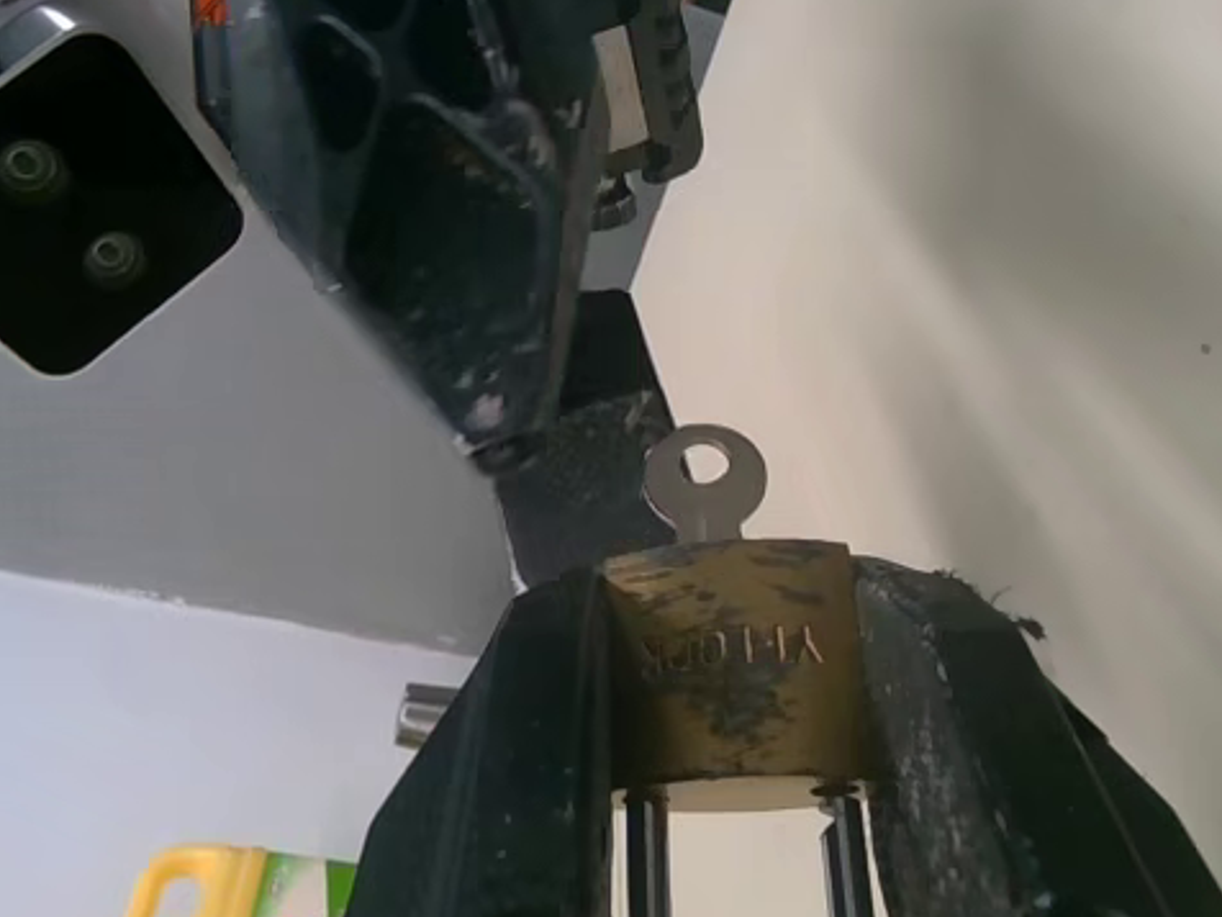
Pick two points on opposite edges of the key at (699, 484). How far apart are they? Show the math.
Actual size ≈ 1.3 cm
Endpoints: (645, 484), (766, 484)
Size in pixels = 766 - 645 = 121 px
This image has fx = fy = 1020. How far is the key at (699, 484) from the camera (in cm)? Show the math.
Distance = focal length · actual size / size in pixels = 1020 · 1.3 / 121 = 11.0 cm
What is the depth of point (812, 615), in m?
0.09
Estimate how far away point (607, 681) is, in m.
0.08
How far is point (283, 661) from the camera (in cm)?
84.4
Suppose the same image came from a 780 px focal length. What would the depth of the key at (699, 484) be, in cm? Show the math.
Distance = focal length · actual size / size in pixels = 780 · 1.3 / 121 = 8.4 cm
